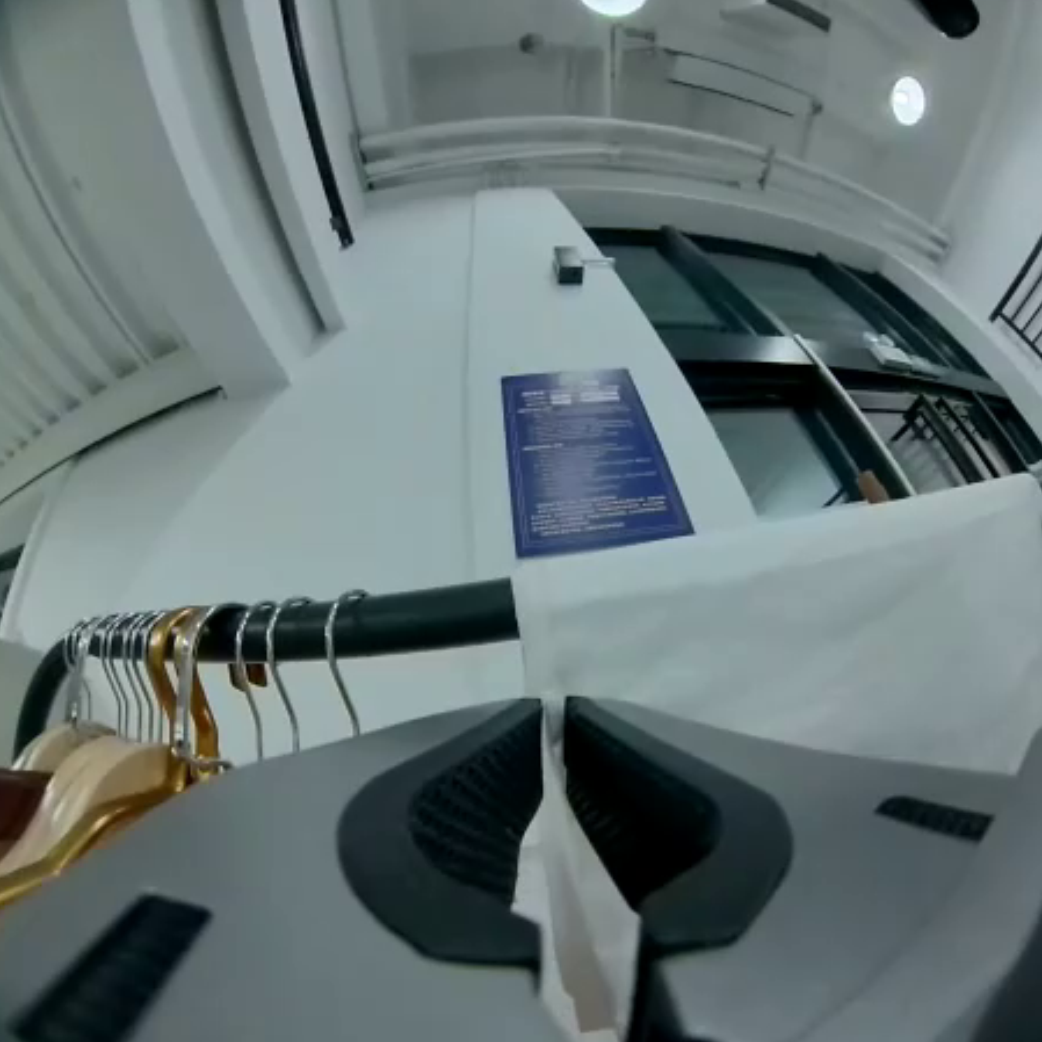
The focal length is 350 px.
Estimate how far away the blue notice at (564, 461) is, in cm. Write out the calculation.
Real size: about 29.8 cm
Endpoints: (508, 468), (663, 449)
Apparent size = sqrt((663 - 508)^2 + (468 - 449)^2) = 156 px
Distance from the camera = focal length * real size / apparent size = 350 * 29.8 / 156 = 66.9 cm
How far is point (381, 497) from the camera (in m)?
0.607
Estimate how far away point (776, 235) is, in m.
2.351
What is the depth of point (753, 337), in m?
1.361
